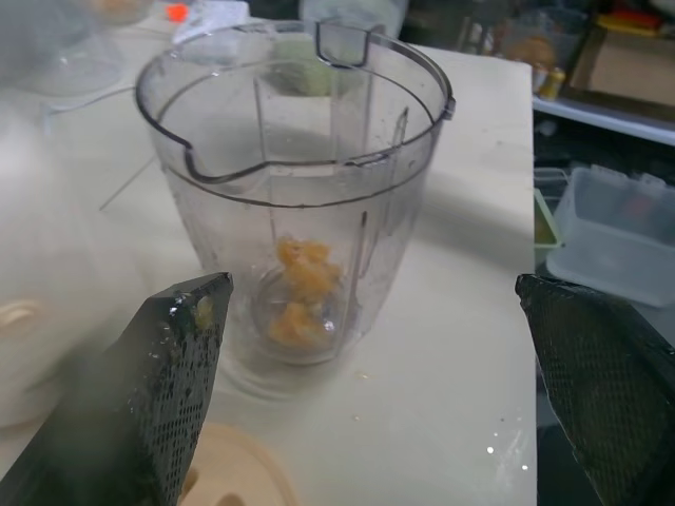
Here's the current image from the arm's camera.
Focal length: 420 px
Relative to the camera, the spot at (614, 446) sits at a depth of 0.066 metres.
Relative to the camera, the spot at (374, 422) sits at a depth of 0.256 metres.
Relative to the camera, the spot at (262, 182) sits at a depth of 0.137 metres.
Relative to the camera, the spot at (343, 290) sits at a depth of 0.211 metres.
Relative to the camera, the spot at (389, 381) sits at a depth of 0.275 metres.
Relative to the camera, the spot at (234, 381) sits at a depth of 0.272 metres.
